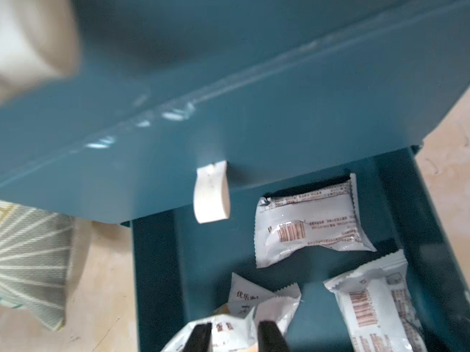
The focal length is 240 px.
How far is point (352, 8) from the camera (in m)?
0.050
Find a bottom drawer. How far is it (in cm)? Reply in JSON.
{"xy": [188, 255], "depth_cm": 22.7}
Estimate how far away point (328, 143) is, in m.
0.103
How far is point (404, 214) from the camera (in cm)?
15.7
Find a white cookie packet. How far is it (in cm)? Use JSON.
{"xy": [314, 218], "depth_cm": 18.2}
